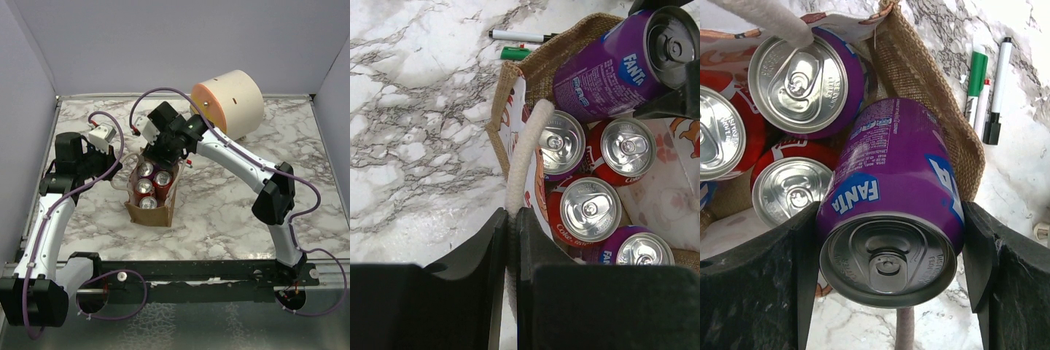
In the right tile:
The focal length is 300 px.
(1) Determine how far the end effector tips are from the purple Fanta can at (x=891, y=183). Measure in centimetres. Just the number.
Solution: 3.9
